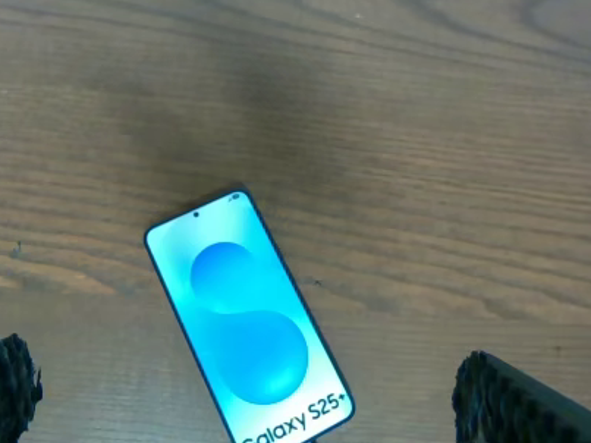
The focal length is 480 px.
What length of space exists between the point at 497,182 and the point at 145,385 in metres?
0.277

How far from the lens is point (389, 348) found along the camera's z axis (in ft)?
1.024

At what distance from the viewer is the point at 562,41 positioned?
403 millimetres

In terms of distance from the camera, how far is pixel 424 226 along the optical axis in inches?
13.34

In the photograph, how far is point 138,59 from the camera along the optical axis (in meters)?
0.337

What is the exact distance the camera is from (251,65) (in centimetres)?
35.0

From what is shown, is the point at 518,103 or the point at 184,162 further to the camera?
the point at 518,103

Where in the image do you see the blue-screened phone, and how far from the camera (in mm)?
(245, 324), 291 mm

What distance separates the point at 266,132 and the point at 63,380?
8.16 inches

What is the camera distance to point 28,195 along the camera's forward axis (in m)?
0.297

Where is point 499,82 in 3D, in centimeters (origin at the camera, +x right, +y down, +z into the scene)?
(15.6, -10.7, 38.2)

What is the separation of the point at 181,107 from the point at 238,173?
6.4 cm

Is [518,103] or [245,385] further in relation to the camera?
[518,103]

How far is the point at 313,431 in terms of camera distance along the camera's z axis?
0.925ft

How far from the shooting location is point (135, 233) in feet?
0.993

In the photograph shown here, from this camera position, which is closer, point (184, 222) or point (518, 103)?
point (184, 222)

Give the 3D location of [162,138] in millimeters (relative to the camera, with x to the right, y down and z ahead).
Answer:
(-93, -58, 323)

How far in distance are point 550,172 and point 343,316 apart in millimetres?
191
